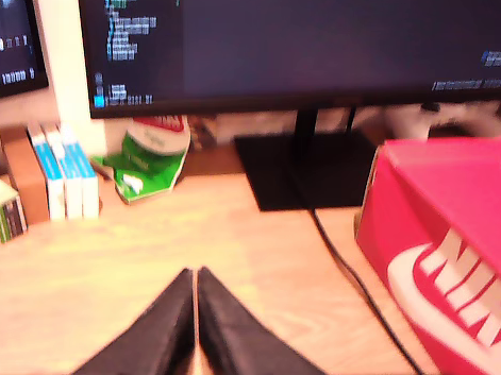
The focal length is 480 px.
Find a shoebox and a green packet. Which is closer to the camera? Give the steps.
Shoebox: pixel (443, 256), depth ≈ 36.2 cm
Green packet: pixel (146, 166), depth ≈ 59.8 cm
Compare the depths: 36.2 < 59.8
Answer: shoebox
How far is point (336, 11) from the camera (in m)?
0.470
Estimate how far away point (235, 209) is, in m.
0.547
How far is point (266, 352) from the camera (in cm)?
8.7
